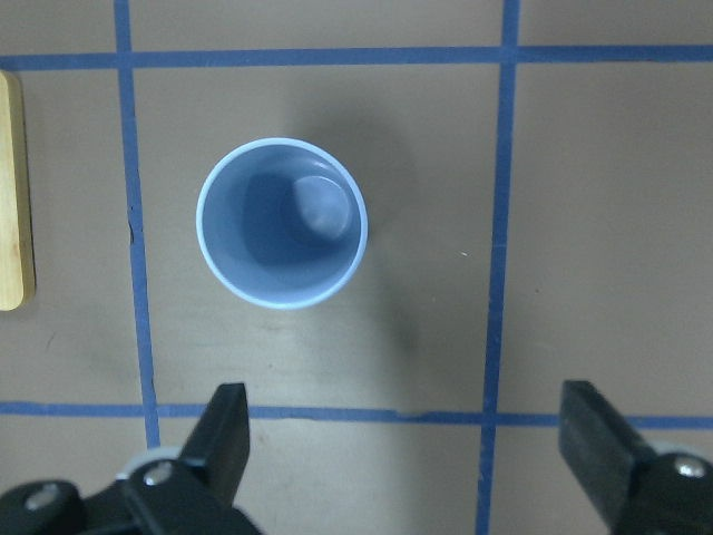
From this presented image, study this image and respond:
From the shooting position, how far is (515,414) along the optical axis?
355mm

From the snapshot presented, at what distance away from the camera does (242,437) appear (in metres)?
0.137

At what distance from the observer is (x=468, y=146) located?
32.5 centimetres

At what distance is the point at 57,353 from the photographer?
368 millimetres

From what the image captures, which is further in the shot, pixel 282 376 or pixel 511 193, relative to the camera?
pixel 282 376

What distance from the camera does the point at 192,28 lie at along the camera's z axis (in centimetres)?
32.2

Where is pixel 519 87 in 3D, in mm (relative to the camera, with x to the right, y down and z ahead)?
(94, -109, 317)

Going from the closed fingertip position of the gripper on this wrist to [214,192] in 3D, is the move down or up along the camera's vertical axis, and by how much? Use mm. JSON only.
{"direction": "up", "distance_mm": 72}

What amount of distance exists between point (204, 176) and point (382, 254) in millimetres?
127

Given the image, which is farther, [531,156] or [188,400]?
[188,400]

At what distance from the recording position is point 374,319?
0.349m

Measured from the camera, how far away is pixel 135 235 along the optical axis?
0.349 meters

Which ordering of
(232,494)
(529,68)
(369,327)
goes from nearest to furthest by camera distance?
(232,494), (529,68), (369,327)

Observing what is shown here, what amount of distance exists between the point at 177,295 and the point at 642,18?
33.9 cm

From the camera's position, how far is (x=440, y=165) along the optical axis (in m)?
0.329

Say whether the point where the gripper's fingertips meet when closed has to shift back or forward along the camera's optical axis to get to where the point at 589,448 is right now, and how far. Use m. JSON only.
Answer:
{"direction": "back", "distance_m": 0.035}

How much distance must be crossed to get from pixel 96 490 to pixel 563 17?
0.453m

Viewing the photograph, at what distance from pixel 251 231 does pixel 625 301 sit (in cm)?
24.0

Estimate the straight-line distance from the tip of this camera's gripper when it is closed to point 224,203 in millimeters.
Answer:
139

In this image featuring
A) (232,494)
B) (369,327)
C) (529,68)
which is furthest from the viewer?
(369,327)

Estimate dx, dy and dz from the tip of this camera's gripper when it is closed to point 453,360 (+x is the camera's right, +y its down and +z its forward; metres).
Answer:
(0.048, 0.025, 0.192)

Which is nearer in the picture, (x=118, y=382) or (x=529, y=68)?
(x=529, y=68)

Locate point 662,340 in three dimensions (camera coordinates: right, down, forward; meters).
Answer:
(0.194, 0.049, 0.340)

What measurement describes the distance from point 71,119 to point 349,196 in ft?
0.615

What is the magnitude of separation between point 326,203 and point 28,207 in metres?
0.202

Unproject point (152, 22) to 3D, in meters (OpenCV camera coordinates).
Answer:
(-0.133, -0.151, 0.323)

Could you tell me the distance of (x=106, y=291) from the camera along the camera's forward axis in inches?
14.07
